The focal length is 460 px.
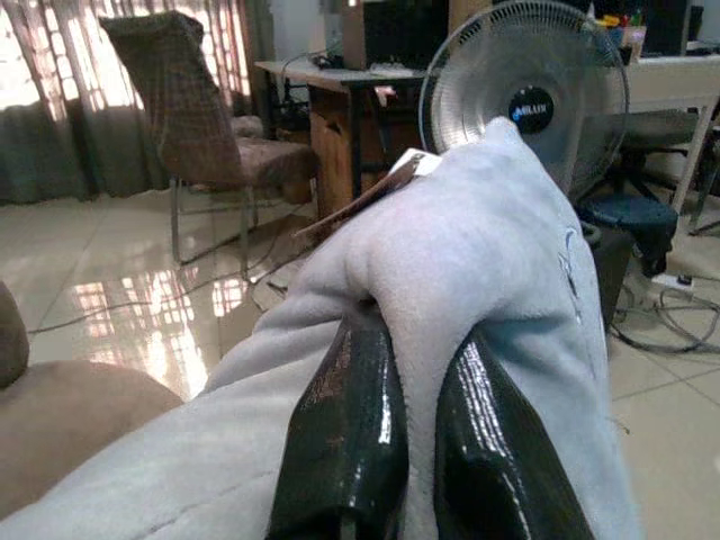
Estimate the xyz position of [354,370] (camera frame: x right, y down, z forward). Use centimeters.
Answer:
(-0.1, 1.4, 6.6)

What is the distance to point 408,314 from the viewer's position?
0.071m

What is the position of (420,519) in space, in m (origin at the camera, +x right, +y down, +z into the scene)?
(0.008, 0.035, 0.065)

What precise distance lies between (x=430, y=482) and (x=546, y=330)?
5.1 centimetres

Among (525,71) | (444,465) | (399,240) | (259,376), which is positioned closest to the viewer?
(444,465)

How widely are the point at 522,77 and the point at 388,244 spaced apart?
39.73 inches

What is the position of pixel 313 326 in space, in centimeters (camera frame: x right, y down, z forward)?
(-1.3, 1.4, 12.0)

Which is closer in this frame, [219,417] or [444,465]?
[444,465]

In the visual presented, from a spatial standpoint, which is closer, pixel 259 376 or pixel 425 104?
pixel 259 376

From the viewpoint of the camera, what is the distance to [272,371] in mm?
119

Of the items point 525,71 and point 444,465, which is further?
point 525,71

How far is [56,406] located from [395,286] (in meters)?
0.638

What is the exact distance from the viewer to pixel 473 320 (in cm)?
7.4

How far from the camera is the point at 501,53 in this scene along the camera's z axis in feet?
3.107

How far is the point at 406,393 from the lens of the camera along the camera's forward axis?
67 mm

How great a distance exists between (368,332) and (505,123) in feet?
0.537

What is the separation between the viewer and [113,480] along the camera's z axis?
83 millimetres

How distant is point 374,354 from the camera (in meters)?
0.068

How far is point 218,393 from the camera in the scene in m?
0.118

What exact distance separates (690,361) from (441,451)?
1.359 metres

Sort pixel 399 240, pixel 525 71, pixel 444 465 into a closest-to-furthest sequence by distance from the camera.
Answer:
pixel 444 465
pixel 399 240
pixel 525 71

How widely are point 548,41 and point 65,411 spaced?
106.5 centimetres

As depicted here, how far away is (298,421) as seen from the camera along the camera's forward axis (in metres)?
0.065
